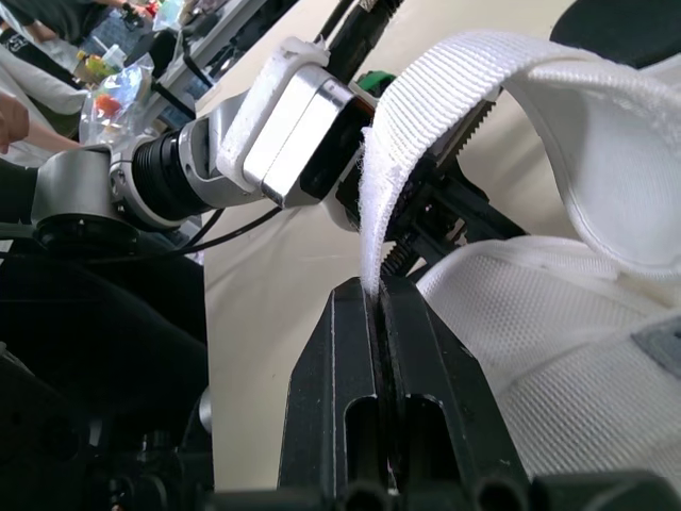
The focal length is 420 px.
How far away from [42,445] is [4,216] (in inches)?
5.69

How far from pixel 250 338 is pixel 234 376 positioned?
2.6 cm

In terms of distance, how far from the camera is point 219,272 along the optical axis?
1.126ft

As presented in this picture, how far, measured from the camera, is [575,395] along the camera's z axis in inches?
3.38

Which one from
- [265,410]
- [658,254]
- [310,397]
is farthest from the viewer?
[265,410]

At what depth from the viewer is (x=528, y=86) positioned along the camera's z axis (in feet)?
0.303

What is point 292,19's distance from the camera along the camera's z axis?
1.953 ft

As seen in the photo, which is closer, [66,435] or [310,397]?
[310,397]

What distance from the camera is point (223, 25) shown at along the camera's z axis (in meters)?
1.207

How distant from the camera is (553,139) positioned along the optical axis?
106 mm

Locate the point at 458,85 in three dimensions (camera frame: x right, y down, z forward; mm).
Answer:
(21, -31, 74)

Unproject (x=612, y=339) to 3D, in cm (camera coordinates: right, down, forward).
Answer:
(6.5, 1.9, 9.9)

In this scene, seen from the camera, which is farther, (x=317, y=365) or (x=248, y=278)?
(x=248, y=278)

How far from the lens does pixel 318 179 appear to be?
132 mm

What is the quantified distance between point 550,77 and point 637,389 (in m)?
0.067

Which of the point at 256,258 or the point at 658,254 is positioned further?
the point at 256,258

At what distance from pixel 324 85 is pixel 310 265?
6.75 inches

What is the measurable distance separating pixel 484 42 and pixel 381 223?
3.9 centimetres

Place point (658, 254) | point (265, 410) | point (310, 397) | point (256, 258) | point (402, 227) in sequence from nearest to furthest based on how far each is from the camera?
point (310, 397)
point (658, 254)
point (402, 227)
point (265, 410)
point (256, 258)

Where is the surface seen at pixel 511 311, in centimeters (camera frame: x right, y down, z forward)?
(4.3, 1.3, 10.6)

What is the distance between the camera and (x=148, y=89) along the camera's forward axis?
1.198 m

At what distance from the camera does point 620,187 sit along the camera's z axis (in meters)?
0.097

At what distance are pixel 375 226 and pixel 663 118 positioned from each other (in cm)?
6.0
